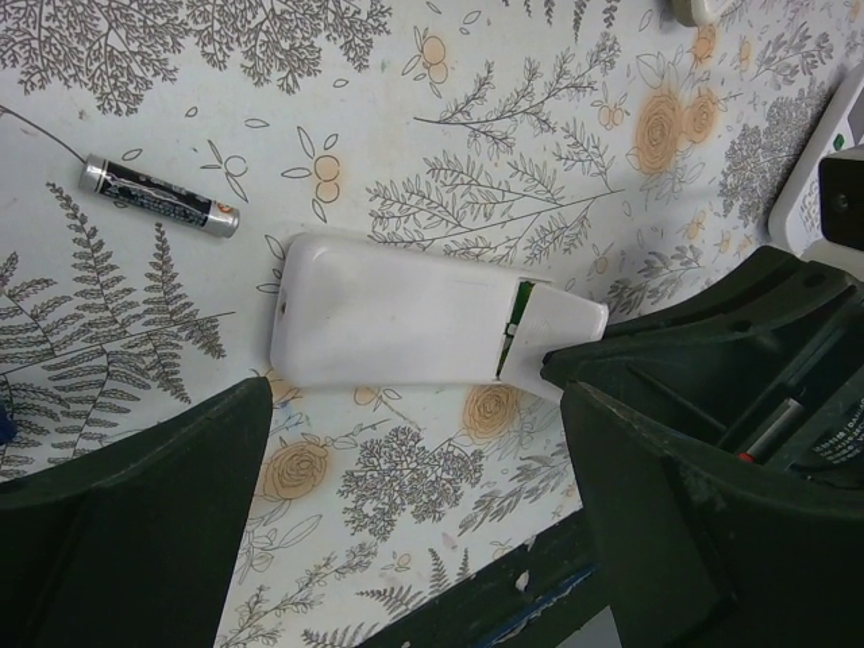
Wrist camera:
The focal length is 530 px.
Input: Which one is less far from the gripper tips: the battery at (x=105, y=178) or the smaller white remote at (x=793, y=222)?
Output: The battery
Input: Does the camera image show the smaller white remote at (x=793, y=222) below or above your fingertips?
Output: Above
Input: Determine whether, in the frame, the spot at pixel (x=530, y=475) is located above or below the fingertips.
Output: Below
